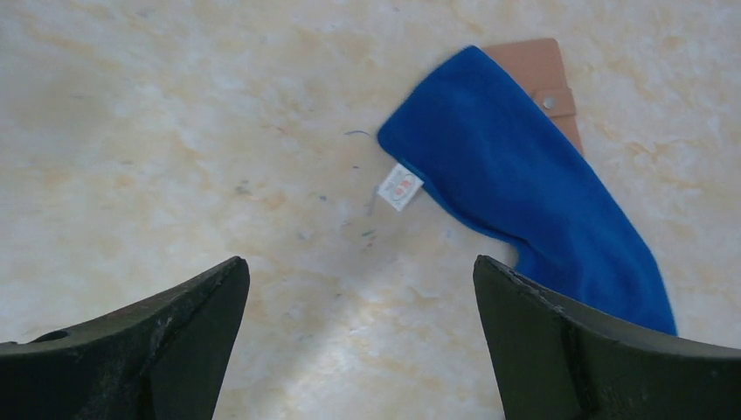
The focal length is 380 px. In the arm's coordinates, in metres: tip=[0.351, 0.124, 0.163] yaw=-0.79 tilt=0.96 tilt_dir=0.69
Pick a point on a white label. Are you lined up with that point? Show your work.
White label: pixel (397, 190)
Going straight down, the gripper lands at: (340, 254)
Offset right in the picture: about 0.044 m
Offset up in the picture: about 0.050 m
Picture right, in the arm's axes = (cos(yaw), sin(yaw)) = (cos(-0.79), sin(-0.79)) = (0.704, -0.710)
Picture up, in the arm's axes = (-sin(yaw), cos(yaw)) = (0.710, 0.704)
Move = offset right * picture right + offset up * picture up = 0.044 * (0.704, -0.710) + 0.050 * (0.710, 0.704) = (0.066, 0.004) m
Goal = tip + move = (0.351, 0.124) + (0.066, 0.004) = (0.417, 0.128) m
Distance to move = sqrt(0.066^2 + 0.004^2) = 0.066 m
Lined up (within 0.02 m)? 0.066 >= 0.02, so no
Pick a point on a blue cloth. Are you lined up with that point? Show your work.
Blue cloth: pixel (469, 133)
Going straight down, the gripper lands at: (340, 254)
Offset right in the picture: about 0.092 m
Offset up in the picture: about 0.088 m
Picture right, in the arm's axes = (cos(yaw), sin(yaw)) = (cos(-0.79), sin(-0.79)) = (0.704, -0.710)
Picture up, in the arm's axes = (-sin(yaw), cos(yaw)) = (0.710, 0.704)
Move = offset right * picture right + offset up * picture up = 0.092 * (0.704, -0.710) + 0.088 * (0.710, 0.704) = (0.127, -0.003) m
Goal = tip + move = (0.351, 0.124) + (0.127, -0.003) = (0.478, 0.121) m
Distance to move = sqrt(0.127^2 + (-0.003)^2) = 0.127 m
Lined up (within 0.02 m)? 0.127 >= 0.02, so no
